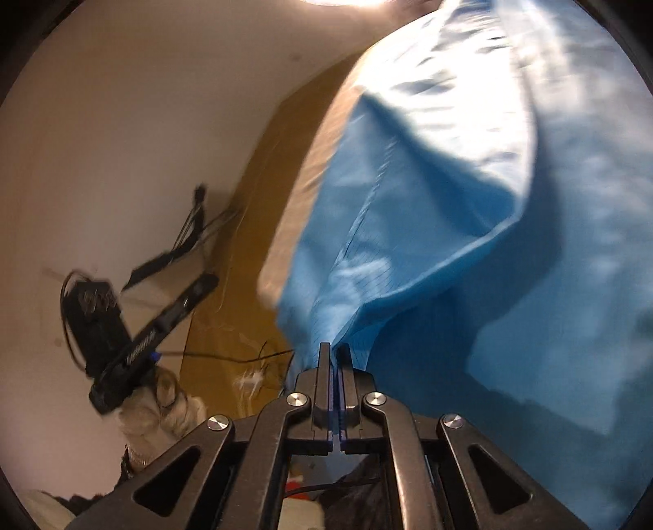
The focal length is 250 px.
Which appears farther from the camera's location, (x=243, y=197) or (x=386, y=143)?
(x=243, y=197)

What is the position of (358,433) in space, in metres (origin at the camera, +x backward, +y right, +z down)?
(-0.070, 0.010, 0.049)

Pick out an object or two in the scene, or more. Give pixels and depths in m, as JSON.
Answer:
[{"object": "garment", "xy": [469, 212], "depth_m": 0.127}]

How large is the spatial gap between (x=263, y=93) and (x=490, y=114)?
2572 mm

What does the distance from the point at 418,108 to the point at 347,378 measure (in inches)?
8.91

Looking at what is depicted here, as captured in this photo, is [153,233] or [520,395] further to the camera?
[153,233]

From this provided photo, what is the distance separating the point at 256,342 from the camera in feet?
3.632

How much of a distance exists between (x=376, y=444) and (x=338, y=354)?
0.164 ft

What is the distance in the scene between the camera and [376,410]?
0.246 feet

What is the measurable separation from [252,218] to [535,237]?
1.683 meters

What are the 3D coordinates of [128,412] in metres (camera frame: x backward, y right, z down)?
(-0.142, -0.169, 0.110)

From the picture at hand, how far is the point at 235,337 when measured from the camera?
1.326m

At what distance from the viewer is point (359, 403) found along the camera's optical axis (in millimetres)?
82

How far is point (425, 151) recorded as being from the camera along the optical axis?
15.6 cm

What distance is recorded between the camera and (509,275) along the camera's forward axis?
0.109 metres

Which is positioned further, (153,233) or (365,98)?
(153,233)

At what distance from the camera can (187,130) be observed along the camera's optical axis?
1.677 m

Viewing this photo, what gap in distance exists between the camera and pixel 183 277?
6.930ft
